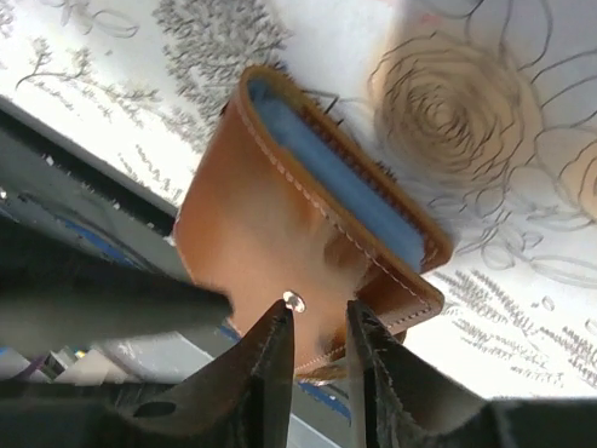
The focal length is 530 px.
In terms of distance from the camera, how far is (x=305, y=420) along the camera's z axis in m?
0.327

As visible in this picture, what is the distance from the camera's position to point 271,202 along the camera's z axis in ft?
0.486

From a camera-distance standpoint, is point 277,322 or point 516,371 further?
point 516,371

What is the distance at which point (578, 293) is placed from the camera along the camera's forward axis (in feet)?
0.417

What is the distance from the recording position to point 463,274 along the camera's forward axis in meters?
0.148

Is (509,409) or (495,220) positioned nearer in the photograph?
(509,409)

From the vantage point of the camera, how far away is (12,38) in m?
0.218

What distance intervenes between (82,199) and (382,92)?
8.90 inches

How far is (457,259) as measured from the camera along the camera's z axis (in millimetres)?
146

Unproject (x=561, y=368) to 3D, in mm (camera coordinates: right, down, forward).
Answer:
(78, 43, 150)

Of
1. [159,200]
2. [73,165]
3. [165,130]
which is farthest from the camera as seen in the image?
[73,165]

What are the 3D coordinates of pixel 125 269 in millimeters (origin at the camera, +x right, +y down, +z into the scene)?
(-42, 11, 129)

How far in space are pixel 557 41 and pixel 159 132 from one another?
144 millimetres

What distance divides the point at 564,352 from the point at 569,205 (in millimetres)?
55

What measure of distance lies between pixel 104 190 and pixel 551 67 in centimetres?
23.2

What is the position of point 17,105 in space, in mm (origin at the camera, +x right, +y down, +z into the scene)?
(-139, -58, 267)

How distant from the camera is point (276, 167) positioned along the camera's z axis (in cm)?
13.6

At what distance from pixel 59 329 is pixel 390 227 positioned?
3.53 inches

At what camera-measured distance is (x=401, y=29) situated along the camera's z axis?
10.9 cm

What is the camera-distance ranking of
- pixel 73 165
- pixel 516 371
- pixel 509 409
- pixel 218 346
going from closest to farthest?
pixel 509 409 → pixel 516 371 → pixel 73 165 → pixel 218 346

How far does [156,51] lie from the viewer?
16.5 cm

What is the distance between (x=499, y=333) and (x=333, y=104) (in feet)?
0.282

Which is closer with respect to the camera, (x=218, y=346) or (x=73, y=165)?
(x=73, y=165)
